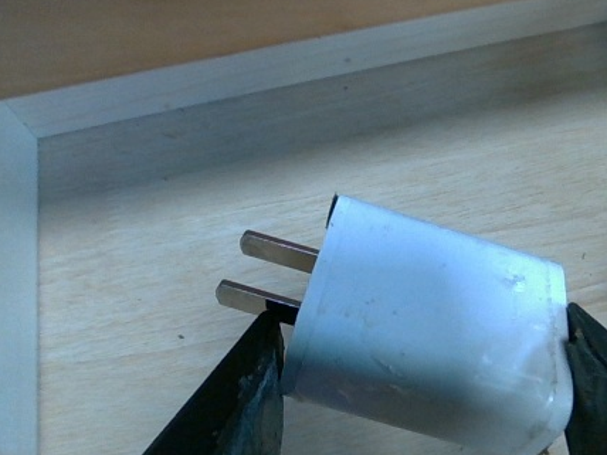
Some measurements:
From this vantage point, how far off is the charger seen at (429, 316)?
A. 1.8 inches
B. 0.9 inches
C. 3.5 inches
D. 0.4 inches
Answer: C
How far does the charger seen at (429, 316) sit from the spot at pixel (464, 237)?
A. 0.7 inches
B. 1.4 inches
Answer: A
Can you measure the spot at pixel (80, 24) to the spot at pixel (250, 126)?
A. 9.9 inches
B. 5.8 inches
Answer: B
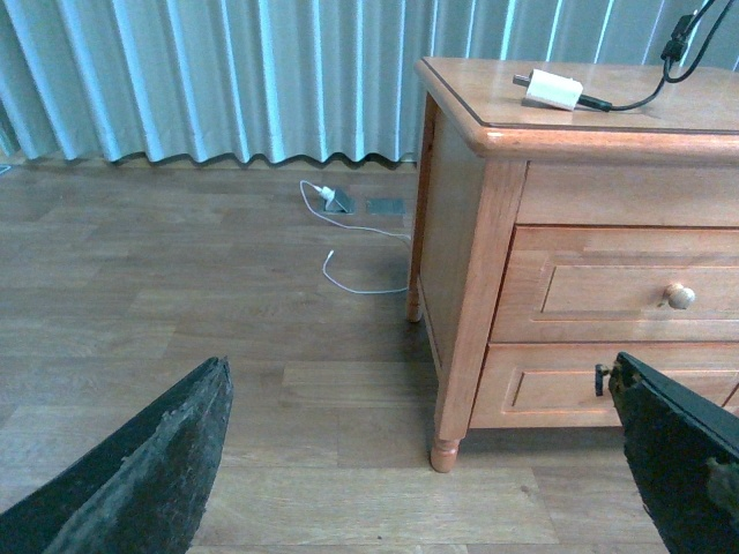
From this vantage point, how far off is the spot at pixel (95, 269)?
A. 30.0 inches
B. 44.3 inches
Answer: B
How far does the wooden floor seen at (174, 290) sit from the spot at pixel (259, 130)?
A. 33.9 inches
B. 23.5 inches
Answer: A
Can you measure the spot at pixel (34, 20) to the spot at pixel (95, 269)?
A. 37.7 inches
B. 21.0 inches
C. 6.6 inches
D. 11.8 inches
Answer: A
